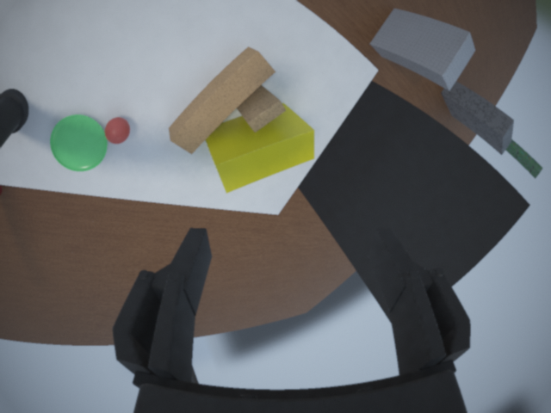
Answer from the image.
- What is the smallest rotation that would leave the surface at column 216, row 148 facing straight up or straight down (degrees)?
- 90 degrees
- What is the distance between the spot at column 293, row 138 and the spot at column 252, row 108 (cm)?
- 9.9 centimeters
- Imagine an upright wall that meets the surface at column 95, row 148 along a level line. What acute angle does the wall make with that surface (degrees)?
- 90 degrees
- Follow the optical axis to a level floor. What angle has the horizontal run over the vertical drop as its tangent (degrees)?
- 53 degrees
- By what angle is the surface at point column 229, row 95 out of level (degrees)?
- 0 degrees
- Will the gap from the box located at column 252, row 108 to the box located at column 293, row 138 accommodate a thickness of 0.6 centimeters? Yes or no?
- yes
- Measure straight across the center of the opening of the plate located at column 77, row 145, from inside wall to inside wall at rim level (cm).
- 13.0 centimeters
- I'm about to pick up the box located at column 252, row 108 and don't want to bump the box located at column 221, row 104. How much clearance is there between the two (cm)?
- 1.8 centimeters
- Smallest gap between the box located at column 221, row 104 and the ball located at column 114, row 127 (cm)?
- 8.1 centimeters
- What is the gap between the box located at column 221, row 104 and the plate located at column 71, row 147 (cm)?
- 13.5 centimeters
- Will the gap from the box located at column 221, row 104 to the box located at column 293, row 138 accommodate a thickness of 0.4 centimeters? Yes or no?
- yes
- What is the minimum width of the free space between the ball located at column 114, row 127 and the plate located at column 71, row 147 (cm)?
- 0.9 centimeters
